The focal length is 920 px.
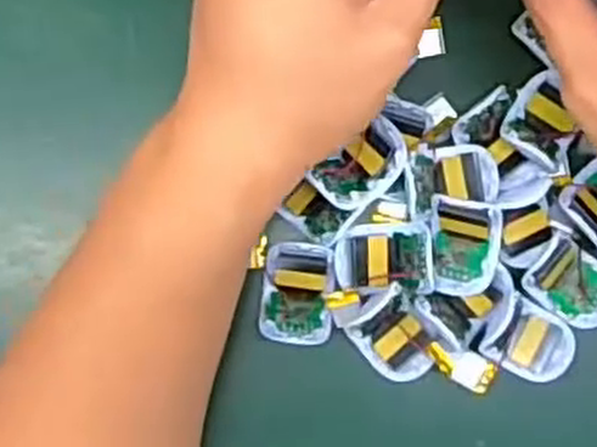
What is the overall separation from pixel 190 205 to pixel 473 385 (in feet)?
0.515

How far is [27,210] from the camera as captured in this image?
1.317 feet

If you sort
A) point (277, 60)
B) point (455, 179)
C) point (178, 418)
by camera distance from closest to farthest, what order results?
point (277, 60), point (178, 418), point (455, 179)

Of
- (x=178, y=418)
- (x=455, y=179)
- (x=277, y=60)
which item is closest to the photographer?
(x=277, y=60)

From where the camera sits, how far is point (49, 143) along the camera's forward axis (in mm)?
405

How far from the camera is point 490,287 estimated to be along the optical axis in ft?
1.300

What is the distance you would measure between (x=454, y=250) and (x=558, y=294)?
51mm

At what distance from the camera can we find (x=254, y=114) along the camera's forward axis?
0.302 metres

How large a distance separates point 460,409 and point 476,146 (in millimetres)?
118

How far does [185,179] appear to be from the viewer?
311mm

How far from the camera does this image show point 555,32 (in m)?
0.322

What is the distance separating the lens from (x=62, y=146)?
15.98 inches

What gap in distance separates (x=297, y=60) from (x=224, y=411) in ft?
0.568

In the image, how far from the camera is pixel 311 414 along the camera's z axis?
16.14 inches

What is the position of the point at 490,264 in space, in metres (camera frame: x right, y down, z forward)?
(0.081, 0.017, 0.389)

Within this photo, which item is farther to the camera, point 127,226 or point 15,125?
point 15,125

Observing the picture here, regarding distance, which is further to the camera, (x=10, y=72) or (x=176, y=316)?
(x=10, y=72)

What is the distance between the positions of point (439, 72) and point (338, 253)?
93 mm

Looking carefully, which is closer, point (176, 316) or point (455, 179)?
point (176, 316)

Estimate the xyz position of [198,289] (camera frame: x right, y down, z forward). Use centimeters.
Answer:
(-3.5, 2.3, 32.4)

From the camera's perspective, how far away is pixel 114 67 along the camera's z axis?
1.343ft

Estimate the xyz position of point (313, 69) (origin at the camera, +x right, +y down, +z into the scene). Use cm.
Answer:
(0.5, -5.0, 29.9)

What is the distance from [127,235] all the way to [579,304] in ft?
0.657
